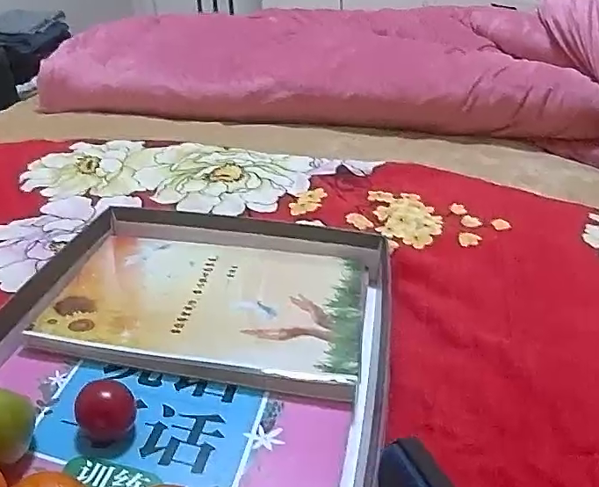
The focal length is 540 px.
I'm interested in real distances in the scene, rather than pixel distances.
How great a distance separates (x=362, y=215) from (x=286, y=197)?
7.3cm

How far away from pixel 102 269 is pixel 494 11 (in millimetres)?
1083

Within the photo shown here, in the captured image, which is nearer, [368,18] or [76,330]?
[76,330]

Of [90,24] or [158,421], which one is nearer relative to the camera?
[158,421]

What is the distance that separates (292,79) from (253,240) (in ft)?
1.32

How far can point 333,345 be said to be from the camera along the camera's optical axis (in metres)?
0.31

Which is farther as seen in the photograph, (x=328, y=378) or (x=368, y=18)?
(x=368, y=18)

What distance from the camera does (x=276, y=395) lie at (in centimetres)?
28.3

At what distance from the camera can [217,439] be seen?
0.25 m

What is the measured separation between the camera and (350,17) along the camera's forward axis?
115.6 centimetres

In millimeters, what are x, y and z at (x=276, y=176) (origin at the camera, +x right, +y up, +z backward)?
(-22, 67, -534)

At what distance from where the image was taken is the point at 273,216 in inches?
18.43

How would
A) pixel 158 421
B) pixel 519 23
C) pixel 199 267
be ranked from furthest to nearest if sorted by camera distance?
pixel 519 23
pixel 199 267
pixel 158 421

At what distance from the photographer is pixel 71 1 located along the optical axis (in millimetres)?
2528

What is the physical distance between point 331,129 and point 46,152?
0.38 m

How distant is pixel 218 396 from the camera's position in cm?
27.9

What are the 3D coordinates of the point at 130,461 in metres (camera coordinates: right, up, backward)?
(-0.079, -0.105, -0.234)

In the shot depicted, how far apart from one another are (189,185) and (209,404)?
29.2 centimetres

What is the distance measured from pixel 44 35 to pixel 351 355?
86.89 inches

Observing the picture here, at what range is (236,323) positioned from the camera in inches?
12.86

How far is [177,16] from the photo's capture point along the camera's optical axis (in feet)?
3.07

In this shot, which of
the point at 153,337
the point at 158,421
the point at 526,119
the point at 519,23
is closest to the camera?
the point at 158,421

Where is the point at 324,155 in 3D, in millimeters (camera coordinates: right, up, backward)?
(32, 105, -641)
